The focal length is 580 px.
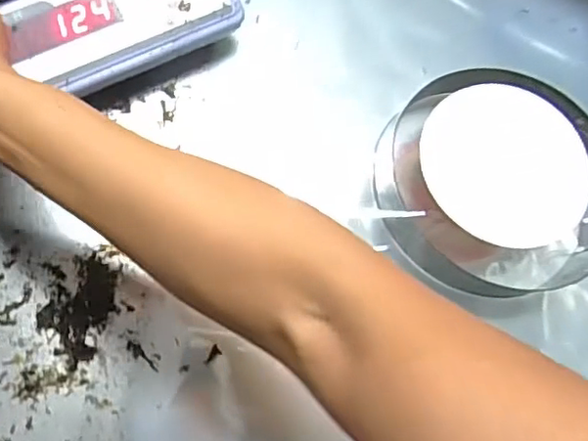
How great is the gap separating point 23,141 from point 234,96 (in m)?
0.26

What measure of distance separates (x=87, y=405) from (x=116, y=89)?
274 mm

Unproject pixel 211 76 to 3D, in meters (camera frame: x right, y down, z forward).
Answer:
(-0.079, -0.138, 0.542)

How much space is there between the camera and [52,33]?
17.63 inches

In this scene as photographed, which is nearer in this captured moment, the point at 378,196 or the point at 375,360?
the point at 375,360

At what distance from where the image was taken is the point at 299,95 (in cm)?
56.2

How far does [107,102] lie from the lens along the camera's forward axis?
509 mm

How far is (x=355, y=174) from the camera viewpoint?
55.0cm

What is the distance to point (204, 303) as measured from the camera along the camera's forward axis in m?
0.34

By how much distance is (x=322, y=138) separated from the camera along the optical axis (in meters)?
0.56

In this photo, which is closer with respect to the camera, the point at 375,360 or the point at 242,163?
the point at 375,360

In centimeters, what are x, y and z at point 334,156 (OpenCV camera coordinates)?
(3.4, -6.0, 55.1)

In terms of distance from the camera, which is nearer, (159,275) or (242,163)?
(159,275)

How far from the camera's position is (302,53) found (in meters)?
0.57

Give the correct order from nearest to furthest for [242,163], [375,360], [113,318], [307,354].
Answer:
[375,360], [307,354], [113,318], [242,163]

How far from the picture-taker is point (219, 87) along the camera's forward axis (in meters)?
0.54

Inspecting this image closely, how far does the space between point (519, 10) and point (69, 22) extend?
0.45 m

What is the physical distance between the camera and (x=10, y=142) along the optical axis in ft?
1.03

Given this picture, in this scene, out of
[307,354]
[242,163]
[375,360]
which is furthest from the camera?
[242,163]

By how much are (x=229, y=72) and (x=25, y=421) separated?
35.1 cm

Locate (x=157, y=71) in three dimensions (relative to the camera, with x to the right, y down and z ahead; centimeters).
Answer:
(-13.1, -14.2, 52.9)

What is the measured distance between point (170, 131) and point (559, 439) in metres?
0.39

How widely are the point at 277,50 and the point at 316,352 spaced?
346 mm
